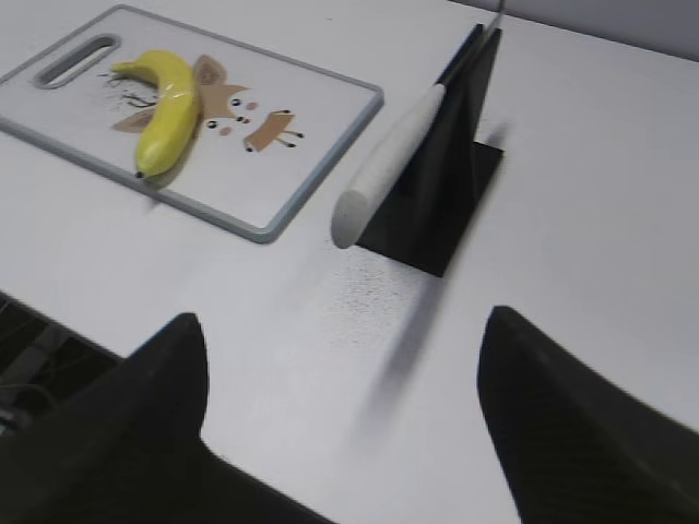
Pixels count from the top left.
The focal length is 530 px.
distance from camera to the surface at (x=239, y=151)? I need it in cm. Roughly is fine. That's 48 centimeters.
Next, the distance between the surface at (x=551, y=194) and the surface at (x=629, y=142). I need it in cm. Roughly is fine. They're about 10 centimeters apart.
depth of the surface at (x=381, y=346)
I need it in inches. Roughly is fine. I'd estimate 15 inches.
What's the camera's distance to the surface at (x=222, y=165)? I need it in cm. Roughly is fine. Maybe 47 centimeters.
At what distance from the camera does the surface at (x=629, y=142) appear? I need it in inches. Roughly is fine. 19 inches, roughly.
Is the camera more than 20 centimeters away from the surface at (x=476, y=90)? Yes.
